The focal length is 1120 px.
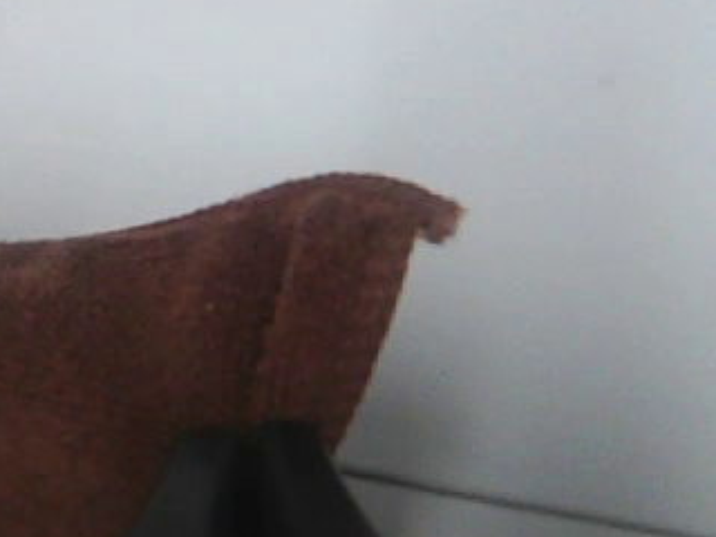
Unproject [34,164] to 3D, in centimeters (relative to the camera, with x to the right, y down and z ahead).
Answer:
(-8.3, -2.7, 28.1)

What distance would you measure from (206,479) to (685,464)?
0.674 feet

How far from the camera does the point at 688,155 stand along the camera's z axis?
324mm

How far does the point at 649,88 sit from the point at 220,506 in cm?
26.2

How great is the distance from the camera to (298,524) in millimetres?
95

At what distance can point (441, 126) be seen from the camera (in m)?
0.312

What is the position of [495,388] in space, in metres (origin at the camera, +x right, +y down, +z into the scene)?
(0.033, 0.029, 0.281)

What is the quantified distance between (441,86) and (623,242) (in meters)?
0.065

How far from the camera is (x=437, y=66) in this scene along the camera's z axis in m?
0.320

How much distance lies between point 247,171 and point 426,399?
0.075m

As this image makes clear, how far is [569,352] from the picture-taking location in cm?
29.0

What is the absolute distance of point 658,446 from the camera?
284 millimetres

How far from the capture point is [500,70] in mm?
324

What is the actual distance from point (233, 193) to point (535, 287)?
0.082m

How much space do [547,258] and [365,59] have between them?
75 mm

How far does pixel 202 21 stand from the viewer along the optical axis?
0.311 m

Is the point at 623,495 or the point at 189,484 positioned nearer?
the point at 189,484

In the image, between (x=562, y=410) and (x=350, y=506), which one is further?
(x=562, y=410)

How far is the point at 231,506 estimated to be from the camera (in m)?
0.101

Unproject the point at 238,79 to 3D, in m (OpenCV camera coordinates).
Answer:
(-0.033, -0.052, 0.305)
